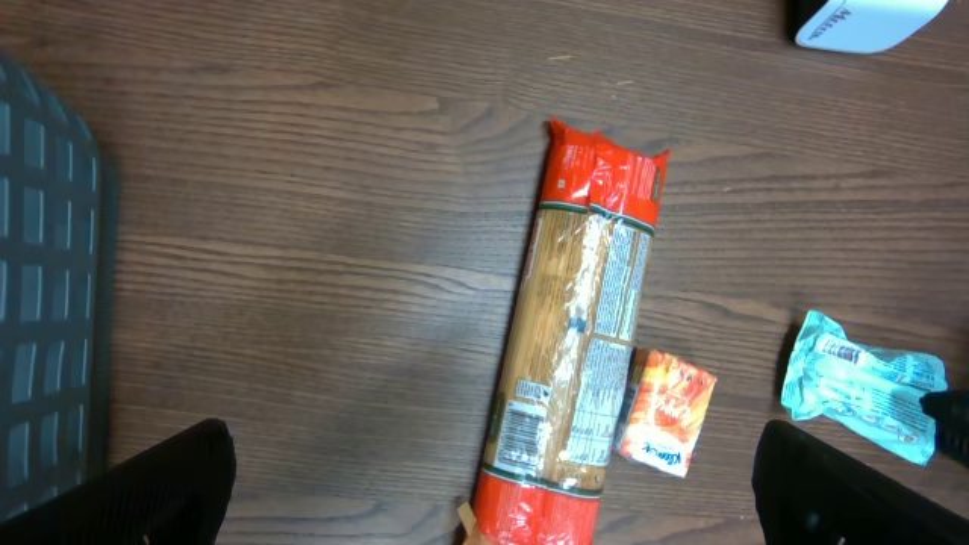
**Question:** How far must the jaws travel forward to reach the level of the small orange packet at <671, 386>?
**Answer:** About 0.195 m.

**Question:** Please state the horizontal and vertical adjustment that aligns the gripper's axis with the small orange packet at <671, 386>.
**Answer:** Aligning the claw with the small orange packet at <671, 386> in the gripper's own frame takes 0.125 m right and 0.143 m down.

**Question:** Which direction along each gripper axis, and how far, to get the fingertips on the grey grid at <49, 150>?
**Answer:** Roughly 0.219 m left, 0.021 m up and 0.175 m forward.

